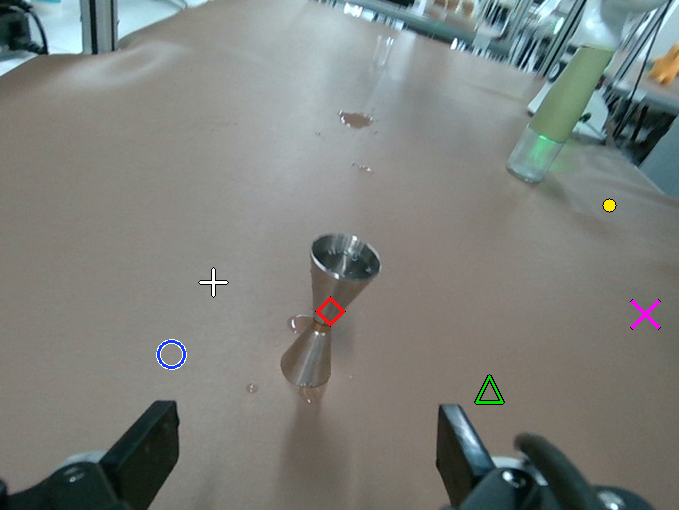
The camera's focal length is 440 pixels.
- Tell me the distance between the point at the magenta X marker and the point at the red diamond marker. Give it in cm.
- roughly 48.0 centimetres
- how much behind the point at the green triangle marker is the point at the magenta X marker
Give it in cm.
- roughly 17.2 centimetres
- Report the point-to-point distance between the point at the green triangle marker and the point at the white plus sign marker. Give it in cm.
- roughly 26.8 centimetres
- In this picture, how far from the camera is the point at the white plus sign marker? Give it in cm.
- roughly 40.1 centimetres
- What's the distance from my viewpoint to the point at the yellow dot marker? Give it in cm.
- roughly 83.8 centimetres
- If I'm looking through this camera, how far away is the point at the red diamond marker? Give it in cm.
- roughly 30.4 centimetres
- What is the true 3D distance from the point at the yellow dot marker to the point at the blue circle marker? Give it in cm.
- roughly 83.3 centimetres
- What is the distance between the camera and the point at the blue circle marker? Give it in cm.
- roughly 33.2 centimetres
